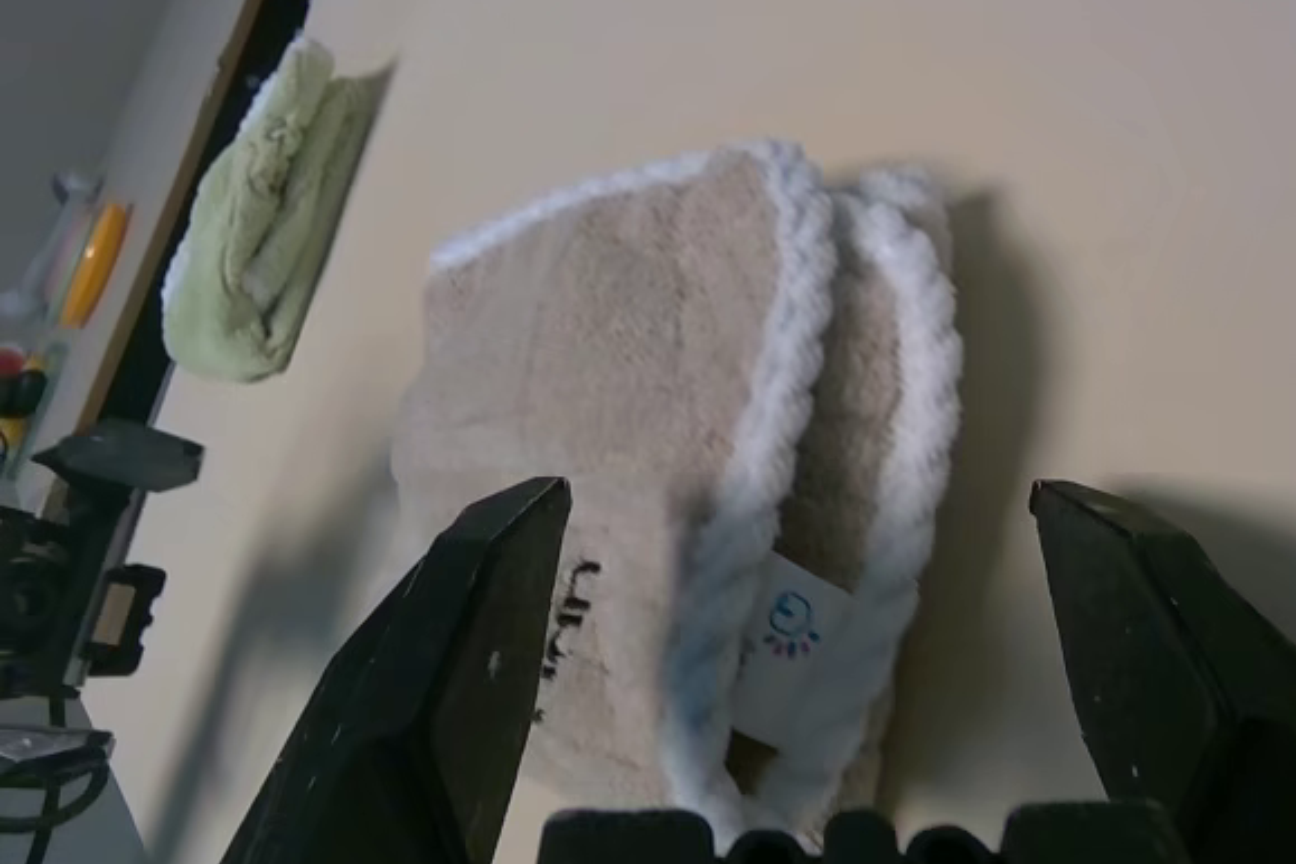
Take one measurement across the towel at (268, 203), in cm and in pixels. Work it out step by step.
True size ~ 18.2 cm
Endpoints: (207, 375), (324, 49)
Apparent size = sqrt((324 - 207)**2 + (375 - 49)**2) = 346 px
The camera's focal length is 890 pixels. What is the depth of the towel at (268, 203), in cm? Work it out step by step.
Depth = focal length * true size / apparent size = 890 * 18.2 / 346 = 46.8 cm
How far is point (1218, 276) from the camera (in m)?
0.127
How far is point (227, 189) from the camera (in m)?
0.474
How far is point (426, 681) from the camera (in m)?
0.080
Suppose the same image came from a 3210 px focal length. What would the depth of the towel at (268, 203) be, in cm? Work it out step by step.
Depth = focal length * true size / apparent size = 3210 * 18.2 / 346 = 168.8 cm
